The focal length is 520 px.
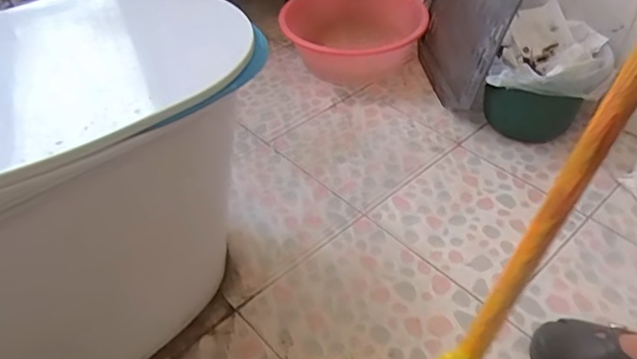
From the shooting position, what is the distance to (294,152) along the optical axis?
1150 millimetres

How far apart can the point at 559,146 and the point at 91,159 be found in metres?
0.964

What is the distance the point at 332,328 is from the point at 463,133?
578 millimetres

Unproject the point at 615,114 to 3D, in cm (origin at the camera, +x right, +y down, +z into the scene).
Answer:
(23.0, -5.1, 39.0)

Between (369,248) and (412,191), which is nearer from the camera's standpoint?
(369,248)

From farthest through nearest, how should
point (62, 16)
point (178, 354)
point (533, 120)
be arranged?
1. point (533, 120)
2. point (178, 354)
3. point (62, 16)

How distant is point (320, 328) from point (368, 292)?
0.107 meters

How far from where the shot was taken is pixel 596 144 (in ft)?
1.307

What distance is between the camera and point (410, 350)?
0.791 m

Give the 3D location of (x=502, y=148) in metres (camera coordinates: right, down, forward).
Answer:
(0.409, -0.070, 1.128)

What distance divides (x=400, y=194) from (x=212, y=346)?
462 millimetres

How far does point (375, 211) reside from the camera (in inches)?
39.91

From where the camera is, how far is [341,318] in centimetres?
84.2

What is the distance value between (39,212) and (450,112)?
95.4 cm

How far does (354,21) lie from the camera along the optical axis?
1365 mm

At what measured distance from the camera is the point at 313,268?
35.98 inches

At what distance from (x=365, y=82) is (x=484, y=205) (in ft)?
1.607

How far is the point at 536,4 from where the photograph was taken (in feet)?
3.817

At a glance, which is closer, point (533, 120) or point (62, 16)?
point (62, 16)

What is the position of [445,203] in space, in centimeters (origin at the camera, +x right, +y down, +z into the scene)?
(25.5, 4.8, 102.3)

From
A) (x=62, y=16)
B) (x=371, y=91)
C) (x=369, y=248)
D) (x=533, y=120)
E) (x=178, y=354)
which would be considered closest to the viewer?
(x=62, y=16)

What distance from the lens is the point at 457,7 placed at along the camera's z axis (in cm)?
125.1

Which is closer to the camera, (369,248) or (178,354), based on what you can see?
(178,354)
